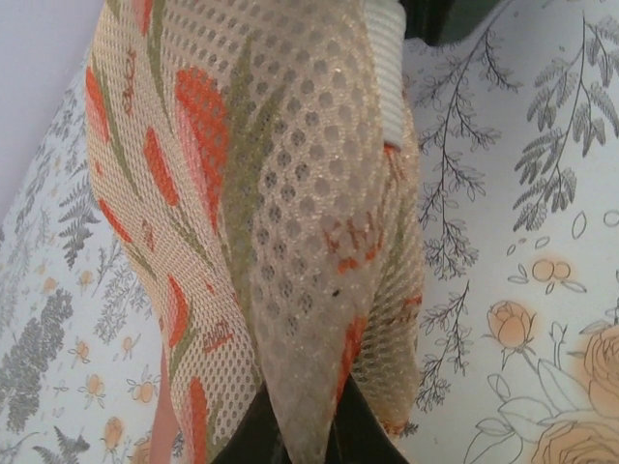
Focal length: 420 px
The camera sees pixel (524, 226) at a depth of 182 millimetres.
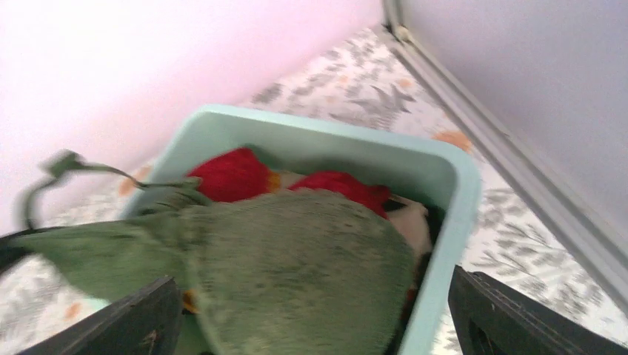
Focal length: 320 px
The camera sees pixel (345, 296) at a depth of 181 millimetres.
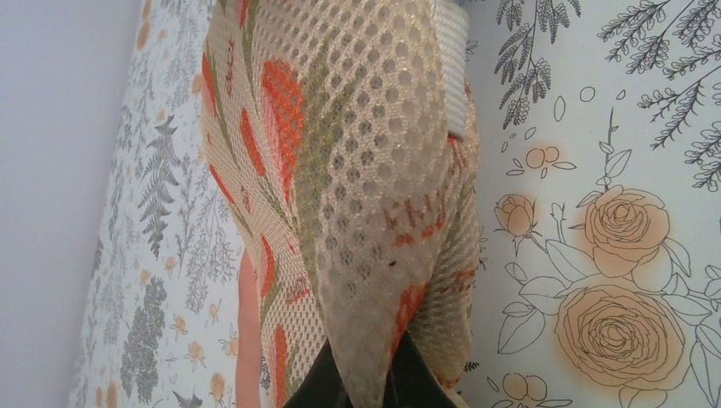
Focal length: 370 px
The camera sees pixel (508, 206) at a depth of 165 millimetres.
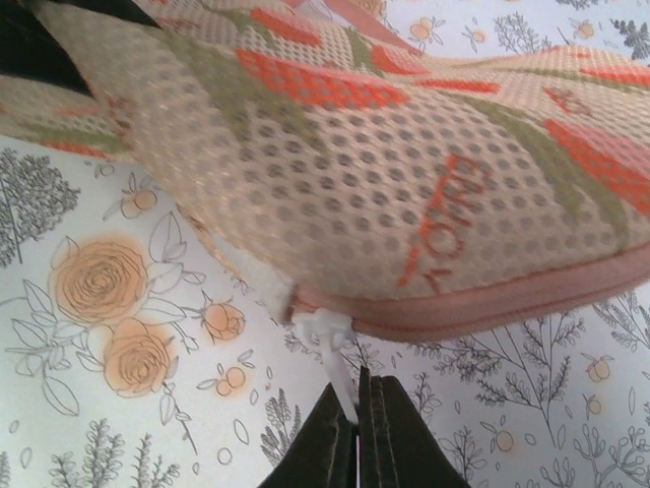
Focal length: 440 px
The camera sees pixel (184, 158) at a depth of 71 millimetres.
